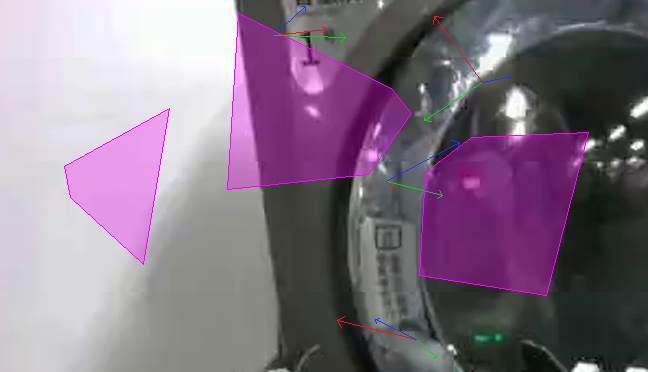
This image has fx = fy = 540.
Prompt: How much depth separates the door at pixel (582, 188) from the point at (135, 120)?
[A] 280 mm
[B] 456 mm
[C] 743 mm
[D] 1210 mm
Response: C

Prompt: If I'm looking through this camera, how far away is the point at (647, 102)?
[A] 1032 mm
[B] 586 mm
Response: B

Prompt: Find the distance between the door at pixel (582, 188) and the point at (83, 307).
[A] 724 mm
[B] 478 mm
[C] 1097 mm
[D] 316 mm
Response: C

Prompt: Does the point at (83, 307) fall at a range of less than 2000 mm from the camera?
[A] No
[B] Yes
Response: B

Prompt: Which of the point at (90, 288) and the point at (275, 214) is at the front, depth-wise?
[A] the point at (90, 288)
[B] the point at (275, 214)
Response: B

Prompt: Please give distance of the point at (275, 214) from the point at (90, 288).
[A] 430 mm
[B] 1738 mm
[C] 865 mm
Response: C

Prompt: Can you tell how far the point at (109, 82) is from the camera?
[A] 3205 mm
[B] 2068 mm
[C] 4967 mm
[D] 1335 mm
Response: D

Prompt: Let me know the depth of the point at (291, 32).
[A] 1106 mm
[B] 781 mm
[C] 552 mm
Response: C

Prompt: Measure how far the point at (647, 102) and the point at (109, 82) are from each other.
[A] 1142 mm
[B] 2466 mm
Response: A

